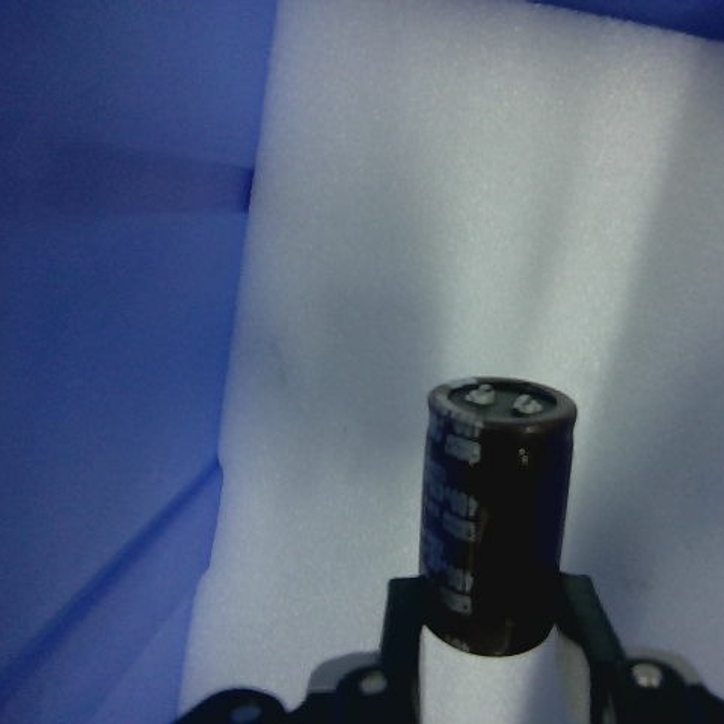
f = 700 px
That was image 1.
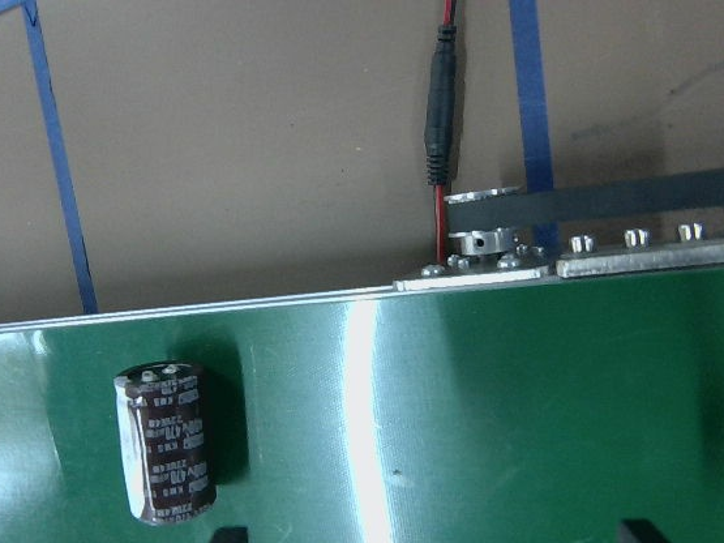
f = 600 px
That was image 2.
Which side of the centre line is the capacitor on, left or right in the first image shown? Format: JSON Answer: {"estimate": "right"}
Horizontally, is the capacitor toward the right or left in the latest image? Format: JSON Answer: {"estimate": "left"}
